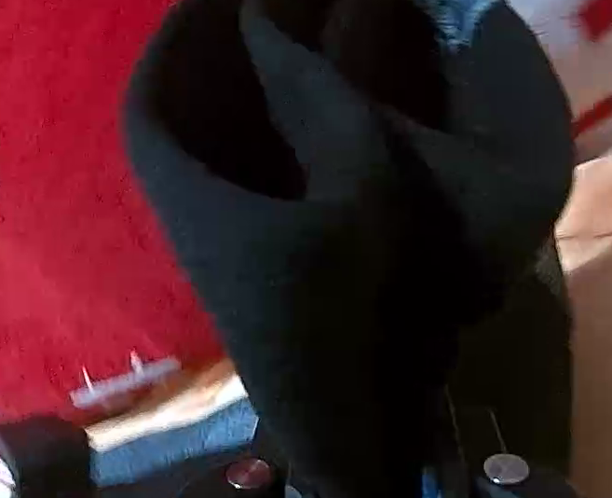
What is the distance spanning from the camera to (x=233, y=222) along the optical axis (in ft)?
0.225

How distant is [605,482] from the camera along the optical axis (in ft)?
0.617

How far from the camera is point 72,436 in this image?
0.169 metres

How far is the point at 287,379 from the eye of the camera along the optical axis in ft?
0.240

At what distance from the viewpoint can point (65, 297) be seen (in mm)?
394

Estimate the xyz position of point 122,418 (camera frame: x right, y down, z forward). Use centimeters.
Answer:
(-16.3, 14.7, 47.8)

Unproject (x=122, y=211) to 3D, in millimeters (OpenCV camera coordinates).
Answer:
(-108, -21, 330)

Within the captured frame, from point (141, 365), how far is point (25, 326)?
10.5 centimetres

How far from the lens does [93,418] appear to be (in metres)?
0.497

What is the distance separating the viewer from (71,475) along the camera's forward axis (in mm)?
158

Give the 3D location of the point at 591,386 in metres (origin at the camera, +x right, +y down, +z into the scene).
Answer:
(0.116, 0.058, 0.214)

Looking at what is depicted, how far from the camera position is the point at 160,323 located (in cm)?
39.3

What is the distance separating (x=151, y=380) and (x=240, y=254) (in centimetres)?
40.3

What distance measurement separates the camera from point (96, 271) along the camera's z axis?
0.369 m
